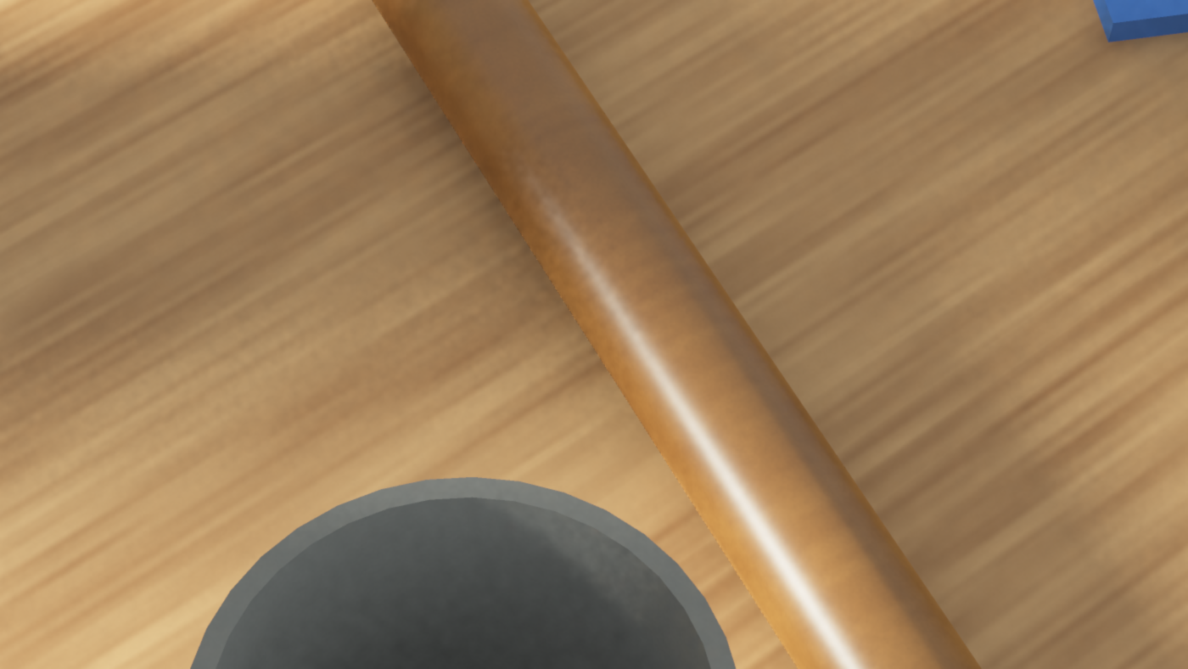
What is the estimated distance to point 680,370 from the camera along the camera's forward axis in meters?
0.469

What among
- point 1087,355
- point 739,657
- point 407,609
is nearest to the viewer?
point 407,609

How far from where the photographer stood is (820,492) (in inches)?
17.89

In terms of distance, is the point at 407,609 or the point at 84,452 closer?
the point at 407,609

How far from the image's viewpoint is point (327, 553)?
35.0 centimetres

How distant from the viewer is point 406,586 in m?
0.364

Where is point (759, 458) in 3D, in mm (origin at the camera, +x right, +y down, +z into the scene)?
(27, 20, 458)

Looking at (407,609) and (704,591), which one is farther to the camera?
(704,591)

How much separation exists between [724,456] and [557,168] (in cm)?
6.5

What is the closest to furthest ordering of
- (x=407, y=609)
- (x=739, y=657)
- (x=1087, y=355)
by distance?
(x=407, y=609) < (x=739, y=657) < (x=1087, y=355)

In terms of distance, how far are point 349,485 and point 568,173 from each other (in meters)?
0.067

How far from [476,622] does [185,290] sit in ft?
0.503

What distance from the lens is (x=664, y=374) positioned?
1.542ft

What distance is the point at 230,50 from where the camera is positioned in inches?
21.21

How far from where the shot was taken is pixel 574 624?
1.203 ft

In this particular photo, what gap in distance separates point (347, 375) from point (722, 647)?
0.171 metres

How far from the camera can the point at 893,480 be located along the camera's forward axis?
0.486 metres

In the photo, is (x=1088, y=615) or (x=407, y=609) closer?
(x=407, y=609)

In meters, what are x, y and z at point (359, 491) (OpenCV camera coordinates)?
(-0.041, 0.027, 0.483)

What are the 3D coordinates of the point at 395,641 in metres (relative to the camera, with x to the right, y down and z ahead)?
(-0.027, 0.041, 0.372)

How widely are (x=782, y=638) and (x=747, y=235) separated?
92 millimetres

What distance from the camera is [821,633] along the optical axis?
44.4 cm
